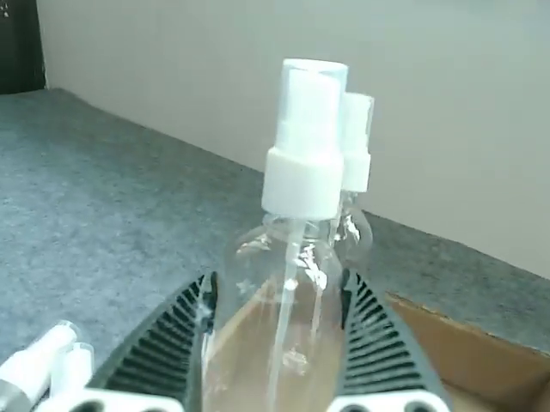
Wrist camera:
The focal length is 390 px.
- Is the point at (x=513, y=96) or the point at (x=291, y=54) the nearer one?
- The point at (x=513, y=96)
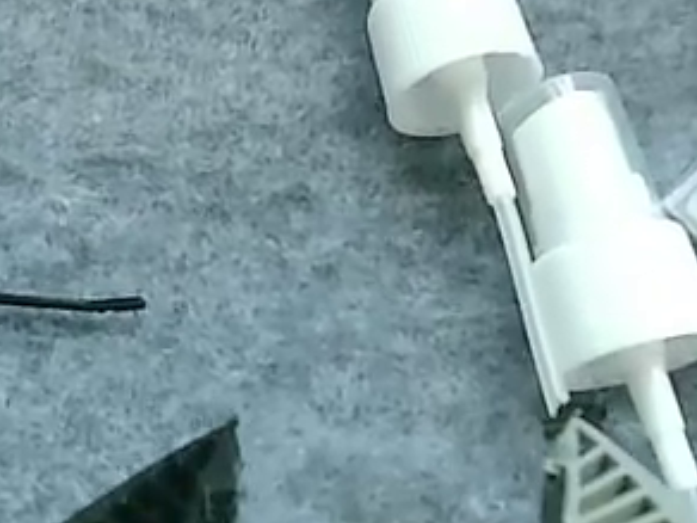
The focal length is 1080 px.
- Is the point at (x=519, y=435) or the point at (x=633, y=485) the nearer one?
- The point at (x=633, y=485)
